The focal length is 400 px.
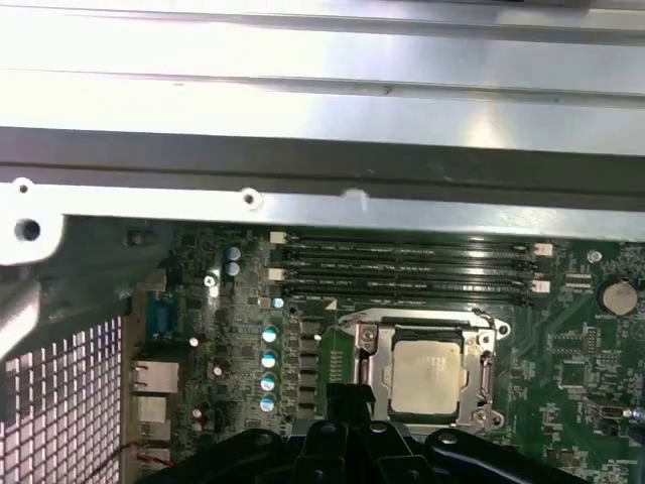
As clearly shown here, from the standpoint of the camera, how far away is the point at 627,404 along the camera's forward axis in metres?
0.24

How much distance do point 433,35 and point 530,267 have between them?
158 mm

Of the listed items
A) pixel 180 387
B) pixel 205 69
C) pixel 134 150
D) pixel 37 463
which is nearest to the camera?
pixel 134 150

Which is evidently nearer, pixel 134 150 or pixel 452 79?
pixel 134 150

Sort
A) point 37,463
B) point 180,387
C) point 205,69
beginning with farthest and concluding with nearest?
point 205,69, point 180,387, point 37,463

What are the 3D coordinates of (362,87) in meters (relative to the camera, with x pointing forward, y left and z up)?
(0.260, -0.027, 0.105)

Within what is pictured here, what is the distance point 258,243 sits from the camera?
0.787ft

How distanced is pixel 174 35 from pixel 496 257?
0.789 ft

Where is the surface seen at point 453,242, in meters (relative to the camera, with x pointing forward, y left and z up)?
(0.237, -0.078, 0.003)

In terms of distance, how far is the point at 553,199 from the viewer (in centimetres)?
8.8

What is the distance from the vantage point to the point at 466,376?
0.24 metres

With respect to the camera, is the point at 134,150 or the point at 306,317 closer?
the point at 134,150

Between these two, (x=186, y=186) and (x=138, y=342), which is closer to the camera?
(x=186, y=186)

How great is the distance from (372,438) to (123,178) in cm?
9.1

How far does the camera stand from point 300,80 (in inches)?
10.12

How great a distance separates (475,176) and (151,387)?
0.20m

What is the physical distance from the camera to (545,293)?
0.22 metres

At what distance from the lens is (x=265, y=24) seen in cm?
25.1

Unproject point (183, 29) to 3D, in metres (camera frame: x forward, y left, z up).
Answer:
(0.248, 0.086, 0.137)

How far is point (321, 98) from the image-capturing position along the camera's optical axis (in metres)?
0.26

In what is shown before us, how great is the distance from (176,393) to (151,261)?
3.70 inches

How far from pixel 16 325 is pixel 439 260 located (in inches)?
7.98

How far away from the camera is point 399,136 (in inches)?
10.23
